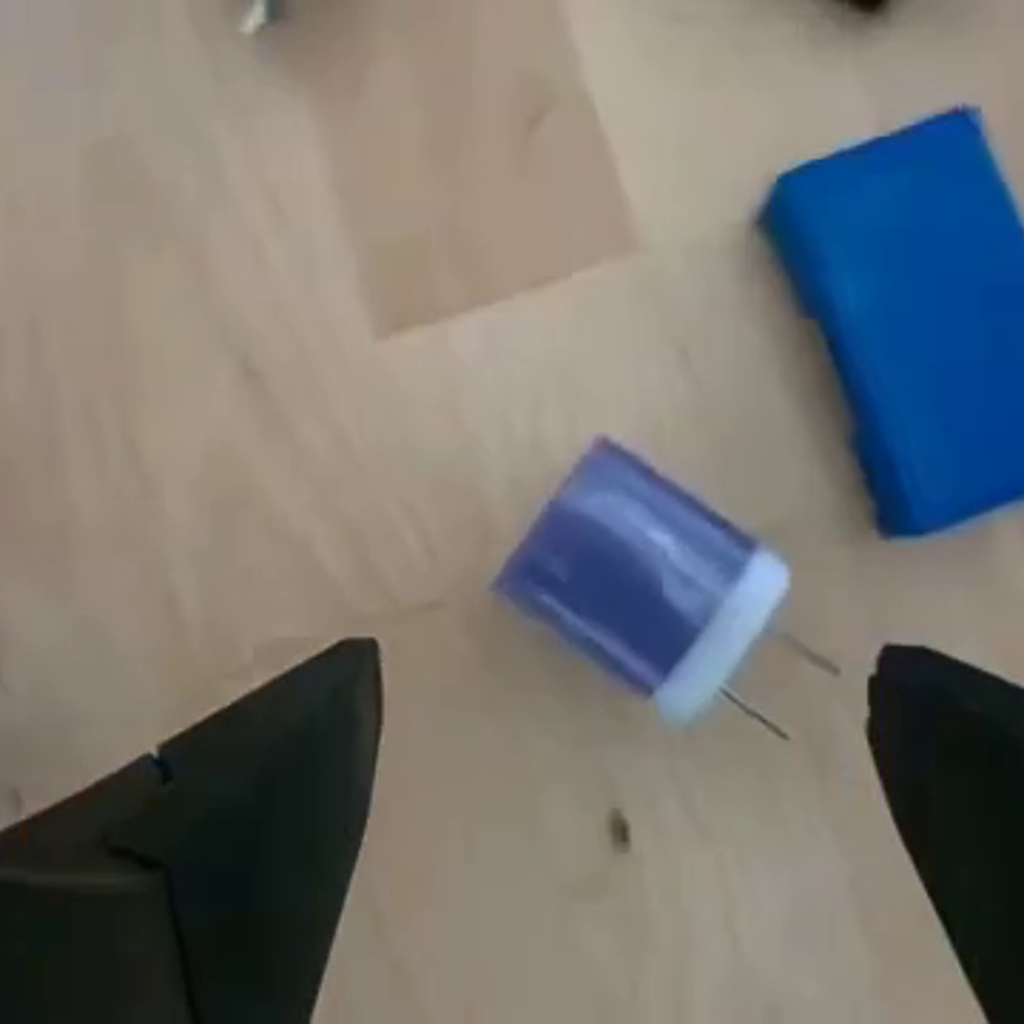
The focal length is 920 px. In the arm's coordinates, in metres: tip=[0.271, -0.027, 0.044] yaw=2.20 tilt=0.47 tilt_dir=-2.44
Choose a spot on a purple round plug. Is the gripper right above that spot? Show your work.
Purple round plug: at (644, 615)
Going straight down, the gripper lands at: (615, 667)
Gap right in the picture: about 0.003 m
Gap up in the picture: about 0.006 m
Picture right, in the arm's axes = (cos(yaw), sin(yaw)) = (cos(2.20), sin(2.20)) = (-0.589, 0.808)
Picture up, in the arm's axes = (-sin(yaw), cos(yaw)) = (-0.808, -0.589)
Move = gap right * picture right + gap up * picture up = 0.003 * (-0.589, 0.808) + 0.006 * (-0.808, -0.589) = (-0.007, -0.001) m
Target = tip + move = (0.271, -0.027) + (-0.007, -0.001) = (0.264, -0.028) m
Distance to move = sqrt((-0.007)^2 + (-0.001)^2) = 0.007 m
Lined up (within 0.02 m)? 0.007 < 0.02, so yes
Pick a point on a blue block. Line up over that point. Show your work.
Blue block: at (940, 322)
Going straight down, the gripper lands at: (615, 667)
Gap right in the picture: about 0.051 m
Gap up in the picture: about 0.052 m
Picture right, in the arm's axes = (cos(yaw), sin(yaw)) = (cos(2.20), sin(2.20)) = (-0.589, 0.808)
Picture up, in the arm's axes = (-sin(yaw), cos(yaw)) = (-0.808, -0.589)
Move = gap right * picture right + gap up * picture up = 0.051 * (-0.589, 0.808) + 0.052 * (-0.808, -0.589) = (-0.072, 0.011) m
Target = tip + move = (0.271, -0.027) + (-0.072, 0.011) = (0.199, -0.016) m
Distance to move = sqrt((-0.072)^2 + 0.011^2) = 0.073 m
Already lined up (within 0.02 m)? 0.073 >= 0.02, so no
